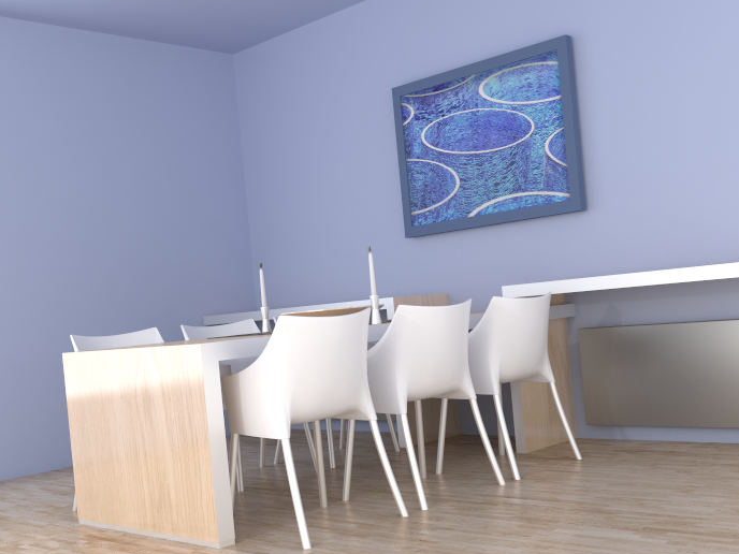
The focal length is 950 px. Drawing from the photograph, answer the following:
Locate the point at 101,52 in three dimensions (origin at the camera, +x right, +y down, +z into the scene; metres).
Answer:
(-1.70, -1.43, 6.25)

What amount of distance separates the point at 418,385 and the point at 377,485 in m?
0.67

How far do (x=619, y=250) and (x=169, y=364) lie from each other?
2.41 meters

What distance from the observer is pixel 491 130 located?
5.25m

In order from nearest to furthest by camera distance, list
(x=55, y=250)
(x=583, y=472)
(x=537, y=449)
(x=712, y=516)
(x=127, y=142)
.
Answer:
(x=712, y=516), (x=583, y=472), (x=537, y=449), (x=55, y=250), (x=127, y=142)

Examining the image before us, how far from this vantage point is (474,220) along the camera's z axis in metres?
5.35

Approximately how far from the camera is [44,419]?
5757 mm

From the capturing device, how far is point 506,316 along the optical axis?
163 inches

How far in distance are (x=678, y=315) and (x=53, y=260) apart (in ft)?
12.0

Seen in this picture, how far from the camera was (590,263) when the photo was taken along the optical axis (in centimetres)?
490

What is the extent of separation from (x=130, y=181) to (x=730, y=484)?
4.28 metres

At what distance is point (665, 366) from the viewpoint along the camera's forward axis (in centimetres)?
452

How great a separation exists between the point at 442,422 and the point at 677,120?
183cm

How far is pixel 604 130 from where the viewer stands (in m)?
4.81

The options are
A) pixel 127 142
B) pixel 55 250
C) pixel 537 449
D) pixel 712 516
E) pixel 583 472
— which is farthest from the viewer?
pixel 127 142

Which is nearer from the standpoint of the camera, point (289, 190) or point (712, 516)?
point (712, 516)

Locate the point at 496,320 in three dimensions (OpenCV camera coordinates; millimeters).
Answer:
(556, 190, 4130)

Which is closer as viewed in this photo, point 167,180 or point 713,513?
point 713,513

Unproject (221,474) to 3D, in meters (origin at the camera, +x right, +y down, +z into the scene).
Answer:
(-0.52, 0.69, 3.35)

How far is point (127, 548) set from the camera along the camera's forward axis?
137 inches

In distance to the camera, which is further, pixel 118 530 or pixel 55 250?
pixel 55 250

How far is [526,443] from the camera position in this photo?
4.68m

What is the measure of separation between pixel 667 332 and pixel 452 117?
70.1 inches
